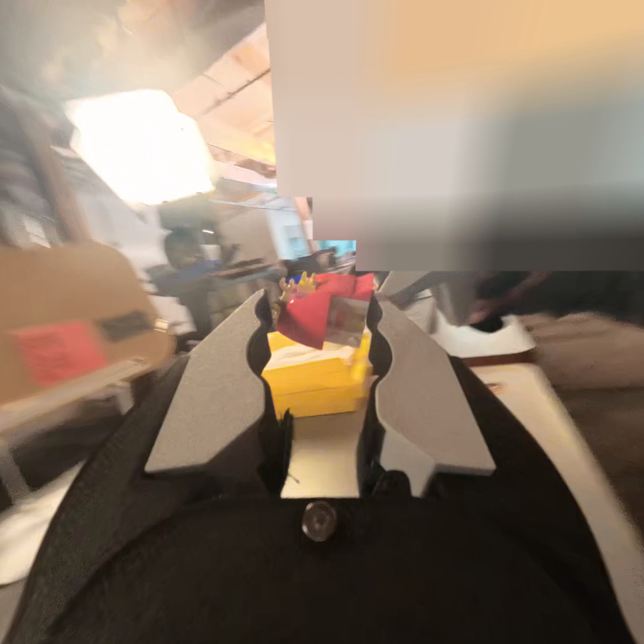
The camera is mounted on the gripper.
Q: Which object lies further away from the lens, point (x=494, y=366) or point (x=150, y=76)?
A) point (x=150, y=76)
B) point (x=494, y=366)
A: A
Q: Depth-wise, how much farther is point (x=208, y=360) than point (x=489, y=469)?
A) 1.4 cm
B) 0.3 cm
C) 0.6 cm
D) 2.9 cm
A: D
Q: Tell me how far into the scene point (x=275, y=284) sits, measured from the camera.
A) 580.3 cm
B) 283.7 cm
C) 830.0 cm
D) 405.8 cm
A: D
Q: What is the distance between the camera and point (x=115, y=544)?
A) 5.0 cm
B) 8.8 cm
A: A
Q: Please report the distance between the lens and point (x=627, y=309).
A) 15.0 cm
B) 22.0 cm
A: B
